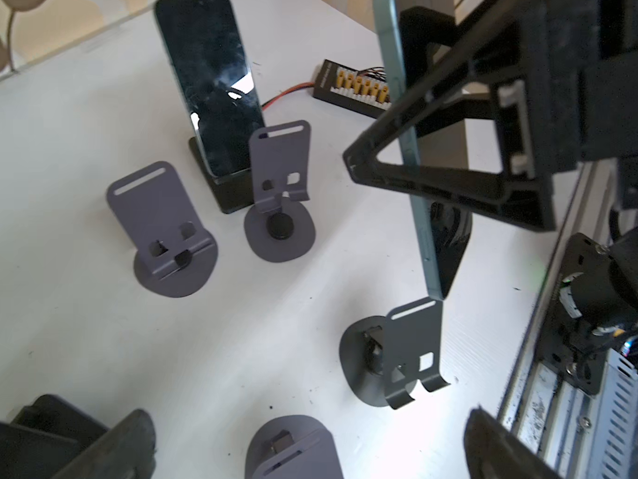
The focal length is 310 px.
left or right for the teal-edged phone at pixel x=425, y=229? right
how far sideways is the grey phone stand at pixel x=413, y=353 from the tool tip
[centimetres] right: 8.6 cm
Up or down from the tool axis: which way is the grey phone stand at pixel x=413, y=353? down
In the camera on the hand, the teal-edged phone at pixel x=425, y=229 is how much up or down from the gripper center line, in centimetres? up: 3.0 cm
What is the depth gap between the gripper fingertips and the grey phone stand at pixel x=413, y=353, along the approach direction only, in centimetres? approx. 13.3 cm
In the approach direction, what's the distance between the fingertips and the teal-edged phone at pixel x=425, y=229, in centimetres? approx. 7.2 cm
